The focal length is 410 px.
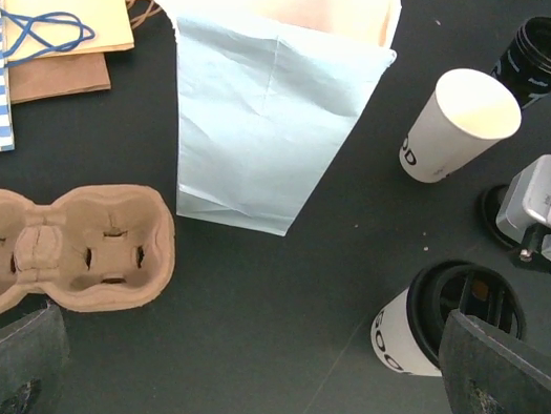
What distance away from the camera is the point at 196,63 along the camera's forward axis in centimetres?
23.0

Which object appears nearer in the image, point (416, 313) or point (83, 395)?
point (416, 313)

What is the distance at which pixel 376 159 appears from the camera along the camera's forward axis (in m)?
0.497

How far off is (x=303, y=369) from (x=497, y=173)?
1.135 feet

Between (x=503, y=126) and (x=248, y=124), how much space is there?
29.7 centimetres

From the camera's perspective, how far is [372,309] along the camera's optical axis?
41.5cm

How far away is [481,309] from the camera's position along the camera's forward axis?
307 millimetres

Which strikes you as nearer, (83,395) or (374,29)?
(374,29)

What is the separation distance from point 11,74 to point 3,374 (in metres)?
0.472

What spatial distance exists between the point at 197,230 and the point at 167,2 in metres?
0.252

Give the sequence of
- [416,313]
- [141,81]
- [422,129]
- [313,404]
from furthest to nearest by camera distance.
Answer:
[141,81]
[422,129]
[313,404]
[416,313]

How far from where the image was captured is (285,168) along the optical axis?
0.989 feet

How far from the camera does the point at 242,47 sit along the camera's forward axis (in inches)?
8.15

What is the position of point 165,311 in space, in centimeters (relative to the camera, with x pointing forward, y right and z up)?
(37.3, -10.0, -9.5)

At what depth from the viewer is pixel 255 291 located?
398mm

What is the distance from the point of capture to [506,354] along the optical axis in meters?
0.074

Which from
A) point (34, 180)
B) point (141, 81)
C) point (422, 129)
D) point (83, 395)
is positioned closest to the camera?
point (83, 395)

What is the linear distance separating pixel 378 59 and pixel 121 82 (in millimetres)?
373

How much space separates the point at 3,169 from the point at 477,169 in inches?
21.20

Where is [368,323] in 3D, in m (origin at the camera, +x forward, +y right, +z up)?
(0.407, 0.090, -0.112)

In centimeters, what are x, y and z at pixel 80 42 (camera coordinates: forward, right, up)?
(45.3, -22.4, 18.9)

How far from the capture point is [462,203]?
49.3 centimetres

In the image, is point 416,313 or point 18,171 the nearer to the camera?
point 416,313
